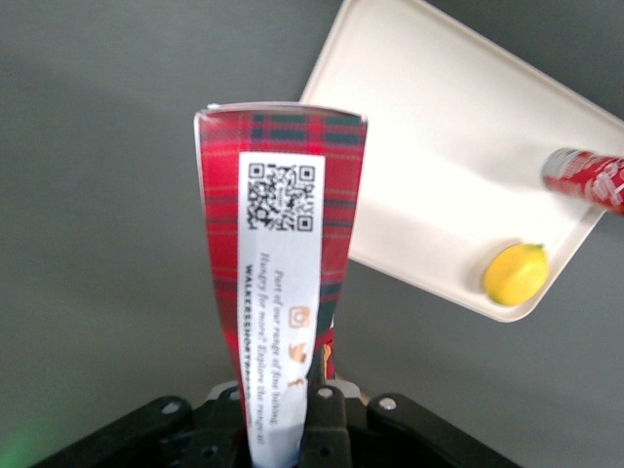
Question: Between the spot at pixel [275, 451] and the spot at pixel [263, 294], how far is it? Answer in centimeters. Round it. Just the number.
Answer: 4

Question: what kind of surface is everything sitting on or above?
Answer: a plain grey surface

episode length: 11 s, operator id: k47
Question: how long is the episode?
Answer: 11 s

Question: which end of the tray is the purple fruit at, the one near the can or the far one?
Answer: near the can, but the fruit is yellow

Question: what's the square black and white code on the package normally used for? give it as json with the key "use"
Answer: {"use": "scanning with a phone to open a link"}

